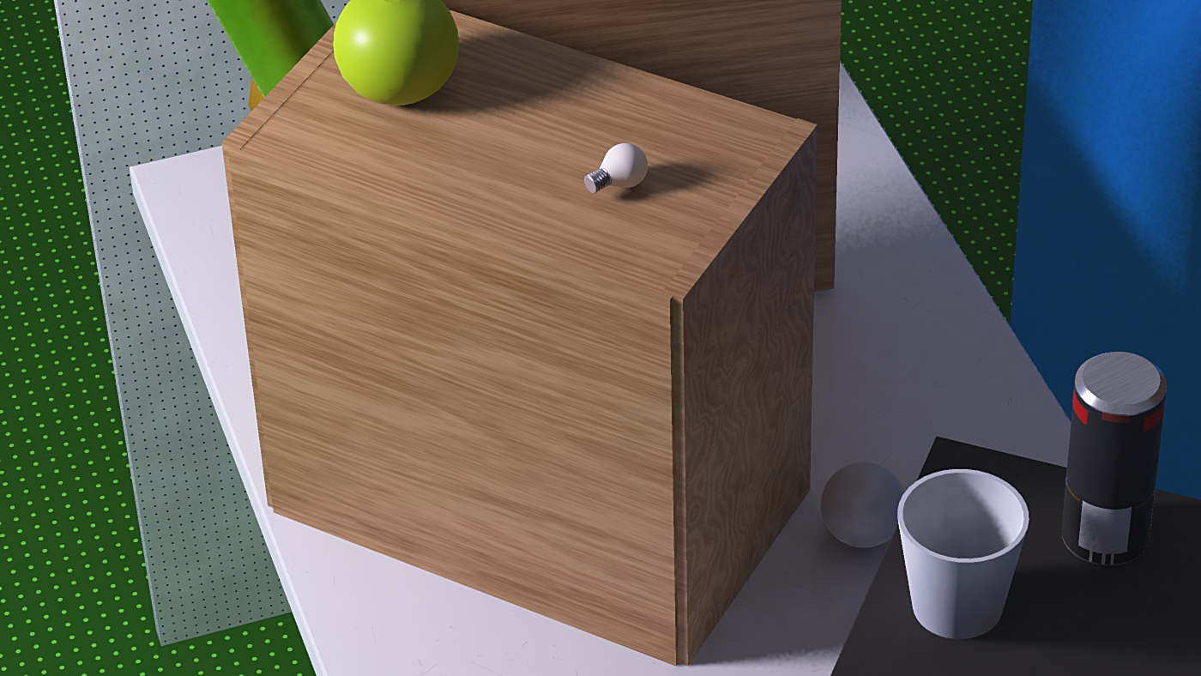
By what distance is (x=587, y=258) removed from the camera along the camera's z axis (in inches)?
82.78

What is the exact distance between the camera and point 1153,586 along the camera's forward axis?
2131 millimetres

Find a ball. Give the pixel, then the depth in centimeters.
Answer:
(862, 504), 232.3 centimeters

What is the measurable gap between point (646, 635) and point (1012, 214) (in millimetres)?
1523

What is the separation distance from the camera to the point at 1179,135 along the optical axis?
2.660 meters

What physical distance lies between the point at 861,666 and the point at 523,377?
27.8 cm

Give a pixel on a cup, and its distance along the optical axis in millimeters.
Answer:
[961,549], 2128 millimeters

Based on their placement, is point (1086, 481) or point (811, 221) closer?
point (1086, 481)

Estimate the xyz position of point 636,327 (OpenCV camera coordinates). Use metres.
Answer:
(0.021, -0.006, 2.103)

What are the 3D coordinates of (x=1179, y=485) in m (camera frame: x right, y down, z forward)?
(0.460, 0.117, 2.831)

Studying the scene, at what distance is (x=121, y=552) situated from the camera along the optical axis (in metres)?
3.389

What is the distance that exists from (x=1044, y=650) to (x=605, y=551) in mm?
305

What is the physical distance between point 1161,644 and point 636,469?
33.7 centimetres

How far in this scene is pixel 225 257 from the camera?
8.511 ft

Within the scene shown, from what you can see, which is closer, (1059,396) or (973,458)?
(973,458)

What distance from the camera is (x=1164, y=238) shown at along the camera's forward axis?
2.737 metres

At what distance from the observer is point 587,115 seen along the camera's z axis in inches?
86.66

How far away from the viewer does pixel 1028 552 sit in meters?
2.154

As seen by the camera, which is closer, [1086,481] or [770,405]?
[1086,481]
